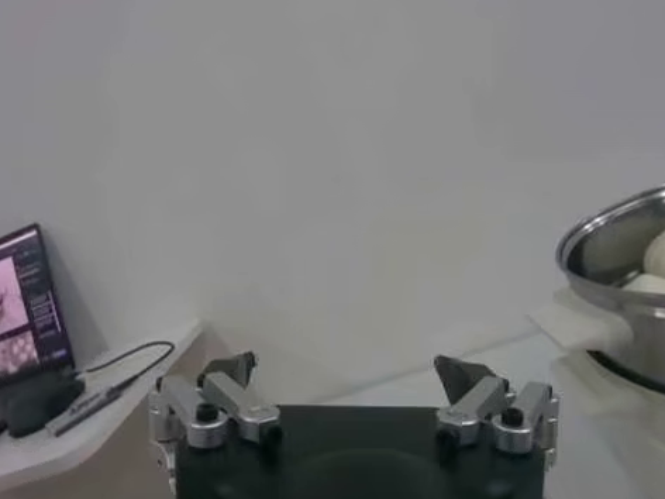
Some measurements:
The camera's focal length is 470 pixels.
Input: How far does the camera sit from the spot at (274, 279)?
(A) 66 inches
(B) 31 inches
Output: (B)
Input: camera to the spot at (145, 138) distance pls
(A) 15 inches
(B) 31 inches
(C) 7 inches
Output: (B)
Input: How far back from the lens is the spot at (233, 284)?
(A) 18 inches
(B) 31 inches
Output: (B)
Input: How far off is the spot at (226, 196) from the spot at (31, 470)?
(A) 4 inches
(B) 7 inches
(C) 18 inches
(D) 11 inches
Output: (C)
